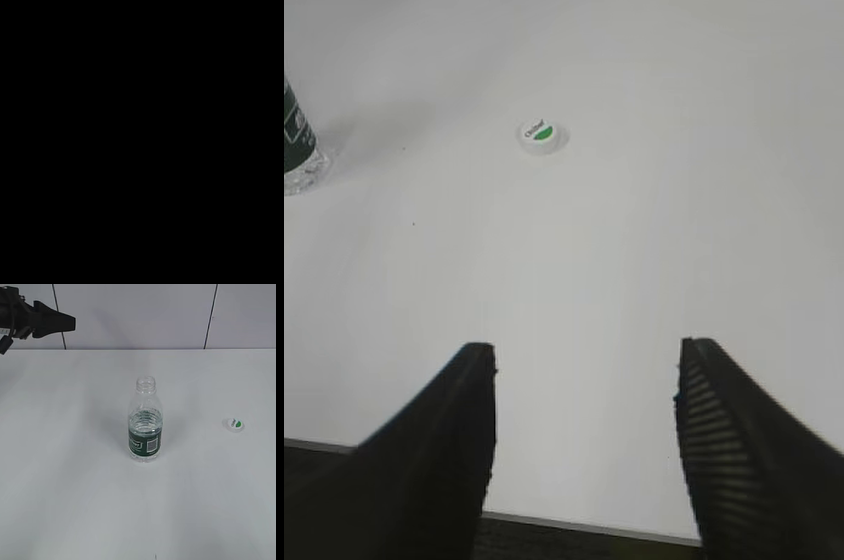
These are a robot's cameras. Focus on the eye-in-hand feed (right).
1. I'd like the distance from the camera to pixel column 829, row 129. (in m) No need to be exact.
0.49 meters.
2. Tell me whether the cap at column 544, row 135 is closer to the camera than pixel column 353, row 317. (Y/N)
N.
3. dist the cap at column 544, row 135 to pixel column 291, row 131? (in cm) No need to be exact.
18 centimeters.
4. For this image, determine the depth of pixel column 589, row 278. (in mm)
410 millimeters.
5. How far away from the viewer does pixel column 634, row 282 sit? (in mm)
407 millimeters.
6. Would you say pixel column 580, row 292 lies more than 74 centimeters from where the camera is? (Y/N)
N.
